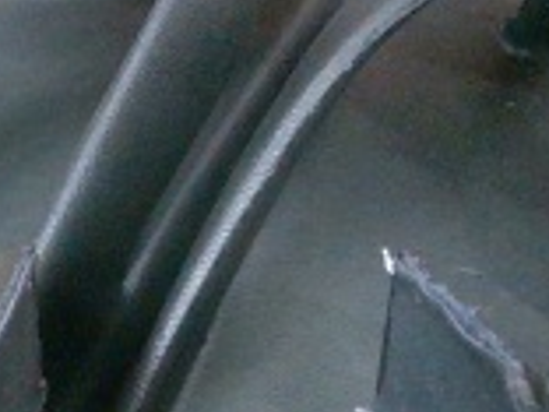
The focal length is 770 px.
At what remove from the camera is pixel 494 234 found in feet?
0.554

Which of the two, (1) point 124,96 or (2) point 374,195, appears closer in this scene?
(1) point 124,96

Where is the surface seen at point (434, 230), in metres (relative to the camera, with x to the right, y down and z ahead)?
(0.033, 0.006, 0.170)

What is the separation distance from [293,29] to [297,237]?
0.141 feet

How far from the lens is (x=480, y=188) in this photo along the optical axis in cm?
17.6

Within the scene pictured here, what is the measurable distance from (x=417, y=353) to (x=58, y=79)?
0.127 m

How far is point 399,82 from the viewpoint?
18.9 cm

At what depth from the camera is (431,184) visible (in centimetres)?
17.6

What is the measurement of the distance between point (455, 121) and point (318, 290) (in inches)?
2.22

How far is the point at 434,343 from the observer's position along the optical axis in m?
0.093

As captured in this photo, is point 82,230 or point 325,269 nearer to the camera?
point 82,230

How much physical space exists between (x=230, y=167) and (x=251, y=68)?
2.1cm

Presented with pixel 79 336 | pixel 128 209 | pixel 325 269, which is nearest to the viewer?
pixel 79 336

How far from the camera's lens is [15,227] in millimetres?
166

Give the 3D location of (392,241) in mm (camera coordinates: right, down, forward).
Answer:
(24, 8, 167)

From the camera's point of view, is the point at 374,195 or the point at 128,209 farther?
the point at 374,195

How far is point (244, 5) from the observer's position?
15.4cm

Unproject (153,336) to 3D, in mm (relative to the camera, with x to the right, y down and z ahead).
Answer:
(-22, 23, 135)

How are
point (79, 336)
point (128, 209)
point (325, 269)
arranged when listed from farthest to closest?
point (325, 269)
point (128, 209)
point (79, 336)

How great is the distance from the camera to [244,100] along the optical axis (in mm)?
150

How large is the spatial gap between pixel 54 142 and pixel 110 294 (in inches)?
2.50

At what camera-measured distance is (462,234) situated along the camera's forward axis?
169mm
